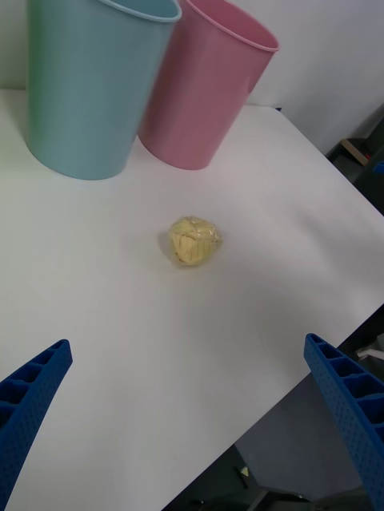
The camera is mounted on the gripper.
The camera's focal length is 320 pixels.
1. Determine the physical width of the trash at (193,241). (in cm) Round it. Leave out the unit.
6
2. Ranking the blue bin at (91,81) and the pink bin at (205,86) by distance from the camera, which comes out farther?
pink bin
